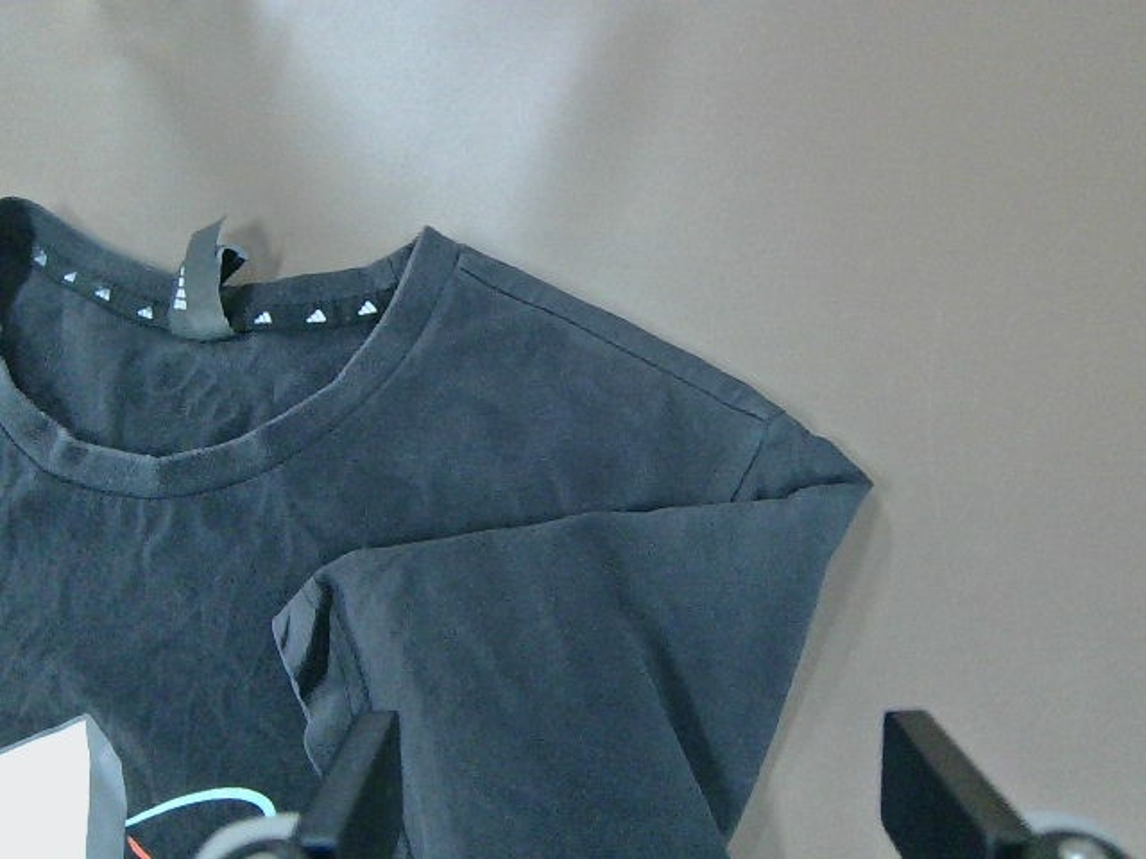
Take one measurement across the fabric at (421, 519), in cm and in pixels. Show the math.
Physical size ≈ 17.9 cm
Edges: (404, 753), (442, 235)
Apparent size = √((442 - 404)² + (753 - 235)²) = 519 px
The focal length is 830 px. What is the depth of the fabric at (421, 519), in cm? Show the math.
Depth = focal length × physical size / apparent size = 830 × 17.9 / 519 = 28.6 cm
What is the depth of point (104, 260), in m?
0.35
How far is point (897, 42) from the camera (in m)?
0.32
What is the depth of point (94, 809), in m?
0.27
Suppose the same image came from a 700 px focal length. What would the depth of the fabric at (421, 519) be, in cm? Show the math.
Depth = focal length × physical size / apparent size = 700 × 17.9 / 519 = 24.1 cm
